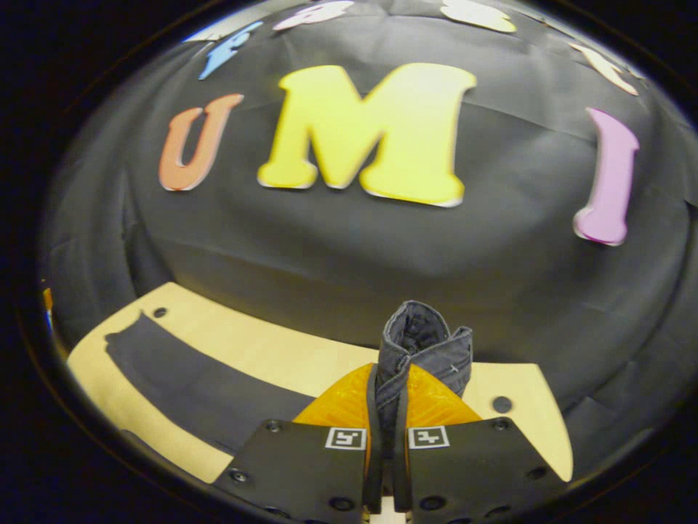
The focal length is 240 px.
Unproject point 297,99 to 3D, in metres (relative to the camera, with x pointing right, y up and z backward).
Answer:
(-0.108, 0.329, -0.316)

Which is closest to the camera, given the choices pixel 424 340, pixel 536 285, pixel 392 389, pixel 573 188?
pixel 392 389

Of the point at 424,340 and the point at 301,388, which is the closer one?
the point at 424,340

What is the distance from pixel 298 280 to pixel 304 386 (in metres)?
0.224

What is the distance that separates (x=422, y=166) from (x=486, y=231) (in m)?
0.146

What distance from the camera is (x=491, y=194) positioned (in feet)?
0.913

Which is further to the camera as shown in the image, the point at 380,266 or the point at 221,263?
the point at 221,263

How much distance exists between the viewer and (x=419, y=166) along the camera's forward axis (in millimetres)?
303

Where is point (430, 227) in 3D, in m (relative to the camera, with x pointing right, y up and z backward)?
(0.118, 0.059, -0.325)

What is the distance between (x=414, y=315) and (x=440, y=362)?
0.169 feet

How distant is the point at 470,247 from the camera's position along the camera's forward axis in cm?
31.4

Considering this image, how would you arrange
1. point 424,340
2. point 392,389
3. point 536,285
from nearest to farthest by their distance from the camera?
point 392,389, point 424,340, point 536,285

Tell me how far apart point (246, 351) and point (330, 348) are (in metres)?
0.178

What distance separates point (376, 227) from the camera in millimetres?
350

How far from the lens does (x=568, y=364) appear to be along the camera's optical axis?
14.58 inches

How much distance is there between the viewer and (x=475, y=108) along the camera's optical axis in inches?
9.66

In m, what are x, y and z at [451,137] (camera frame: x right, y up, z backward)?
(0.141, 0.210, -0.274)

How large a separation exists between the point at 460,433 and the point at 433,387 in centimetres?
4.6

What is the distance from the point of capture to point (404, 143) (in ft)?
0.978

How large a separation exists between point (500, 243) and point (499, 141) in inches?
7.19

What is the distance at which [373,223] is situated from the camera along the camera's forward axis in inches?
13.75

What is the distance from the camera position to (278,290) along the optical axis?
47.1cm

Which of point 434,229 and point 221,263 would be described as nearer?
point 434,229
